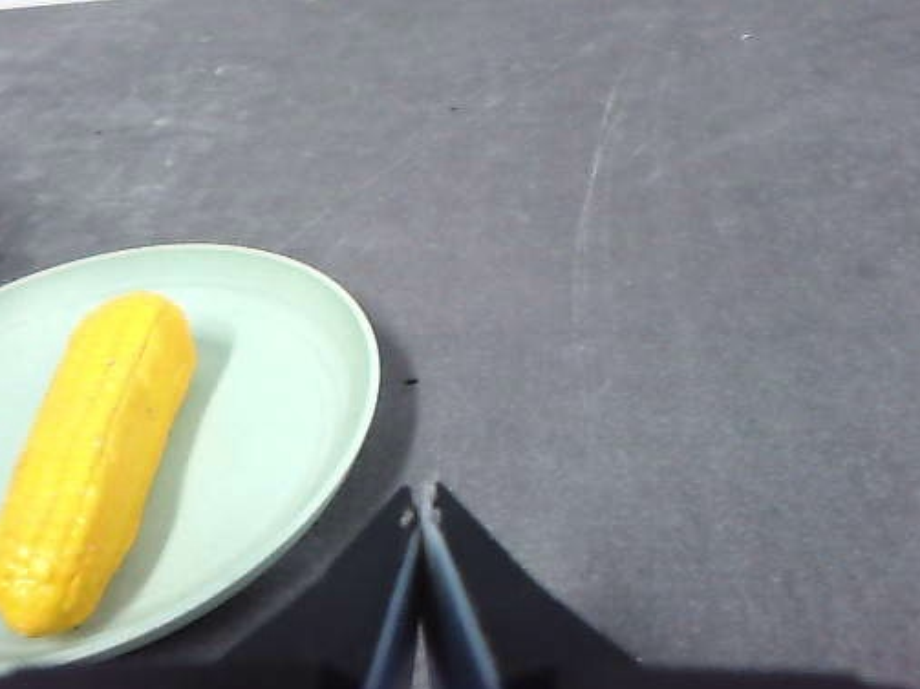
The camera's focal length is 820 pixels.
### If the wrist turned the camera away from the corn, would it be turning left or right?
Right.

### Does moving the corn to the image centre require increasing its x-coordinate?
Yes.

